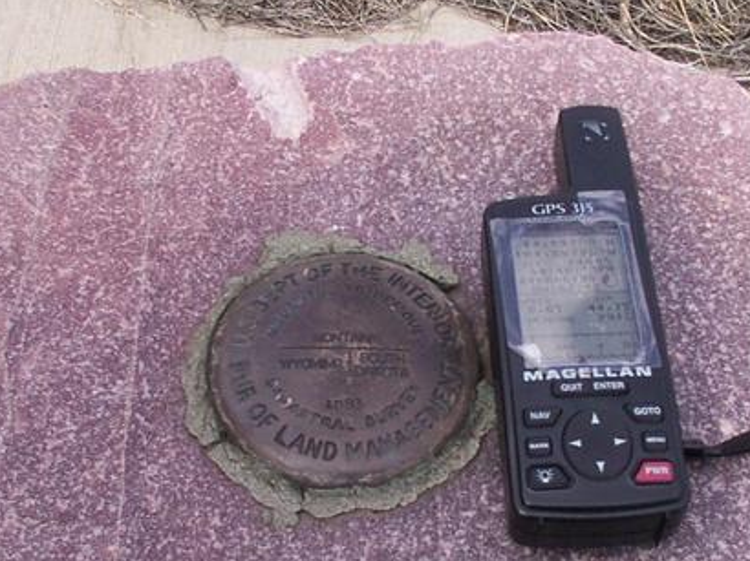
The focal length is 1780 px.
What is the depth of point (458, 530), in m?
0.553
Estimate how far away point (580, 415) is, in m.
0.525
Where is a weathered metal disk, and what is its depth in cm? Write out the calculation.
Pixel: (342, 370)
Endpoints: (209, 370), (476, 368)
Size in the image = sqrt((476 - 209)^2 + (370 - 368)^2) = 267 px
True size: about 8.4 cm
Distance from the camera = focal length * true size / size in the image = 1780 * 8.4 / 267 = 56.0 cm
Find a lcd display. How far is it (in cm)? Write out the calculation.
Pixel: (575, 295)
Endpoints: (553, 223), (597, 362)
Size in the image = sqrt((597 - 553)^2 + (362 - 223)^2) = 146 px
True size: about 4.5 cm
Distance from the camera = focal length * true size / size in the image = 1780 * 4.5 / 146 = 54.9 cm
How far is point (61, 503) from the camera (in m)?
0.559
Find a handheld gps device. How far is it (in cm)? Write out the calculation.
Pixel: (582, 353)
Endpoints: (567, 112), (597, 543)
Size in the image = sqrt((597 - 567)^2 + (543 - 112)^2) = 432 px
True size: about 13.0 cm
Distance from the camera = focal length * true size / size in the image = 1780 * 13.0 / 432 = 53.6 cm
